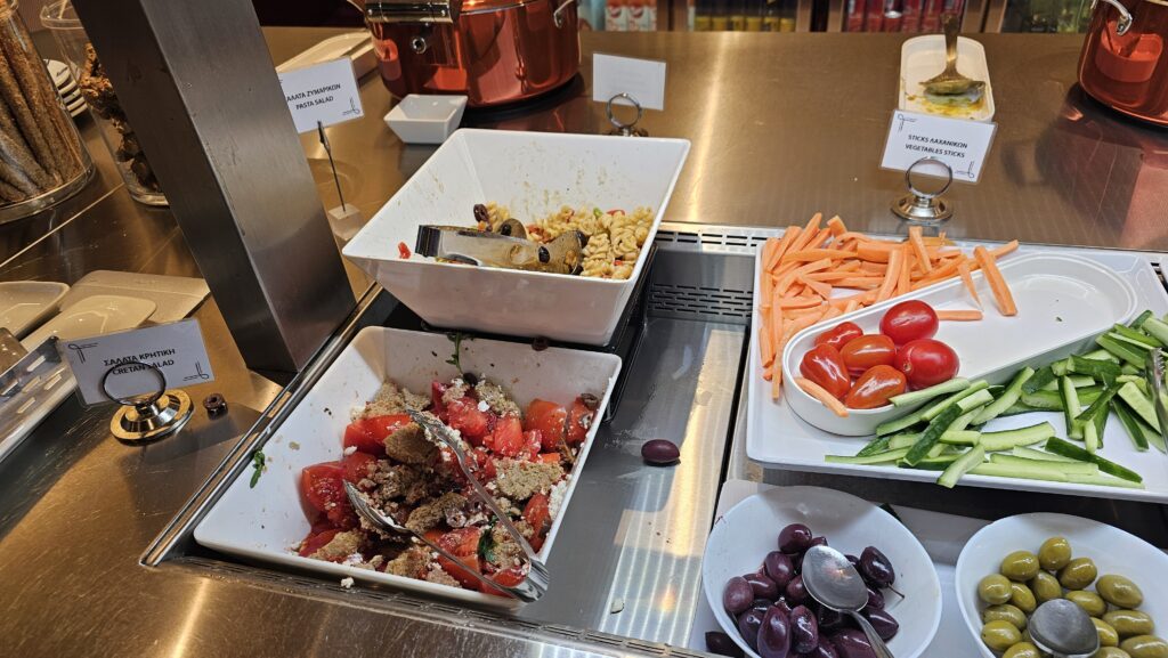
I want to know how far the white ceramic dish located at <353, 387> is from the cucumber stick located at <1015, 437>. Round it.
0.49 m
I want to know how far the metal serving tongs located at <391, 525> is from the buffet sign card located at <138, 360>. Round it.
0.22 m
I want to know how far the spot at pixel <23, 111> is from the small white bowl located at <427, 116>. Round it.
0.40 m
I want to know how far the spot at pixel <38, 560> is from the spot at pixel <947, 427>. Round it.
0.61 m
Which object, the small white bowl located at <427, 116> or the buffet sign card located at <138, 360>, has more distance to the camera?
the small white bowl
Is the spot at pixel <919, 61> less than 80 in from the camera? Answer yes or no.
yes
